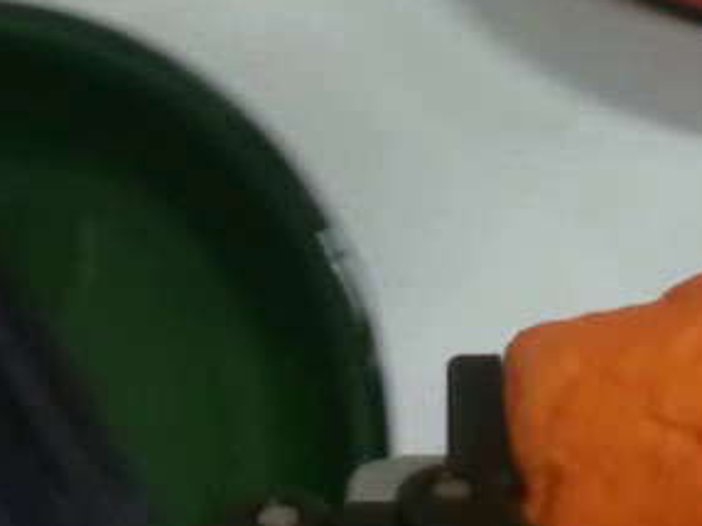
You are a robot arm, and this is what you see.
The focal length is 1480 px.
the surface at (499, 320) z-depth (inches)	14.2
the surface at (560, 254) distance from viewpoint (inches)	14.2
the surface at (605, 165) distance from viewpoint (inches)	14.3
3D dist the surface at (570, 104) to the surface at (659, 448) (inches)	9.1
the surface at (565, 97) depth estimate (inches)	14.5
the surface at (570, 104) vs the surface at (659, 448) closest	surface at (659, 448)
